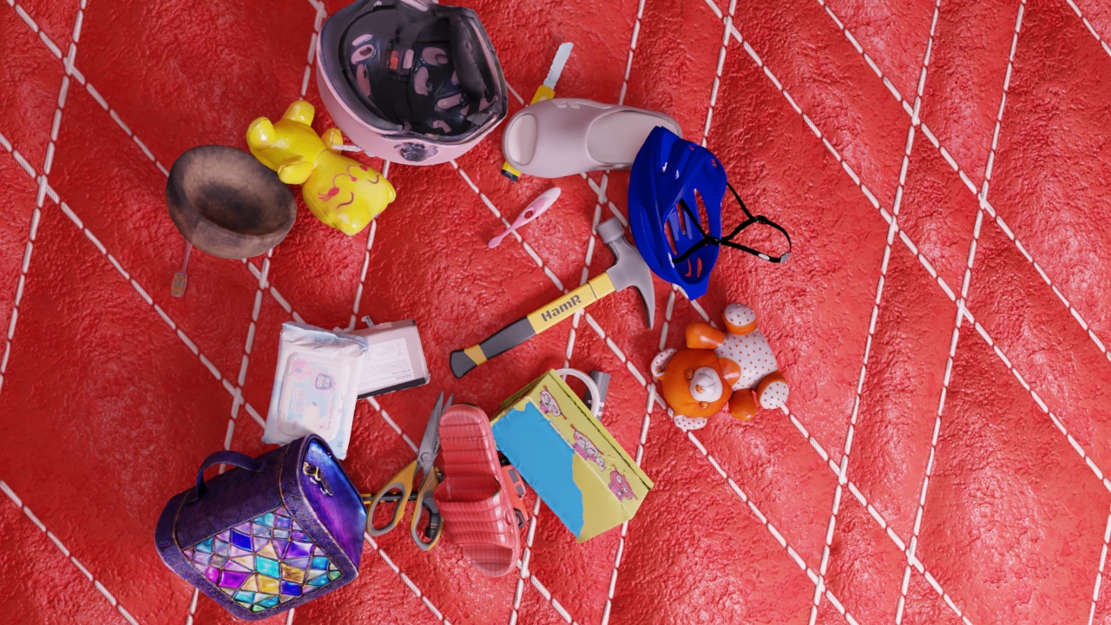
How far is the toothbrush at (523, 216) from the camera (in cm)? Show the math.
Edge pixels: (489, 247), (560, 188)
Real size parallel to the image plane ≈ 13.4 cm
Size in pixels = √((560 − 489)² + (247 − 188)²) = 92 px
Focal length ≈ 800 px
Depth = focal length × real size / size in pixels = 800 × 13.4 / 92 = 116.5 cm
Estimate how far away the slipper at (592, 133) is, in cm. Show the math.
Edge pixels: (502, 137), (679, 137)
Real size parallel to the image plane ≈ 25.0 cm
Size in pixels = 679 − 502 = 177 px
Depth = focal length × real size / size in pixels = 800 × 25.0 / 177 = 113.0 cm
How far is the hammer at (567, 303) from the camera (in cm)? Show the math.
Edge pixels: (449, 356), (655, 302)
Real size parallel to the image plane ≈ 30.7 cm
Size in pixels = √((655 − 449)² + (356 − 302)²) = 213 px
Depth = focal length × real size / size in pixels = 800 × 30.7 / 213 = 115.3 cm
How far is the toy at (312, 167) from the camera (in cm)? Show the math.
Edge pixels: (257, 117), (367, 225)
Real size parallel to the image plane ≈ 20.7 cm
Size in pixels = √((367 − 257)² + (225 − 117)²) = 154 px
Depth = focal length × real size / size in pixels = 800 × 20.7 / 154 = 107.5 cm
